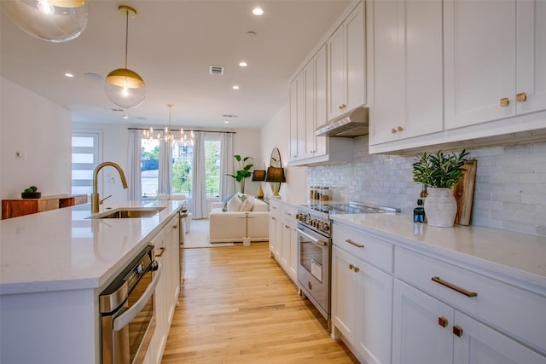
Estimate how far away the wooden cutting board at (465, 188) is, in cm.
154.8
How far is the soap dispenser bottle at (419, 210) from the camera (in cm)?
169.0
